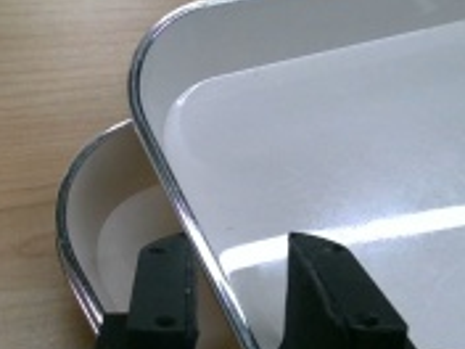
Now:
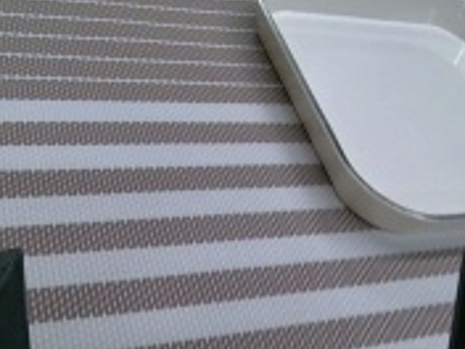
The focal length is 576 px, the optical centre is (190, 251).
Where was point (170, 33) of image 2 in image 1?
out of view
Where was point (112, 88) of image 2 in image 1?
out of view
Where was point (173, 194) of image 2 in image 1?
out of view
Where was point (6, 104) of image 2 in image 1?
out of view
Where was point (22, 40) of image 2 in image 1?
out of view
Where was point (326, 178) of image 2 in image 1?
out of view
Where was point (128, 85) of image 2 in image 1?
out of view
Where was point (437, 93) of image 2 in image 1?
out of view
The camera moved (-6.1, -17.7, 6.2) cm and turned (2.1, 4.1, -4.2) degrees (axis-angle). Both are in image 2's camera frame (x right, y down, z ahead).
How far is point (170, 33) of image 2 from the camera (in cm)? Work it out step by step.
In image 1: out of view, so can't triangulate
Estimated depth ≈ 25.6 cm
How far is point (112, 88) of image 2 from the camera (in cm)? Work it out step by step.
In image 1: out of view, so can't triangulate
Estimated depth ≈ 22.6 cm
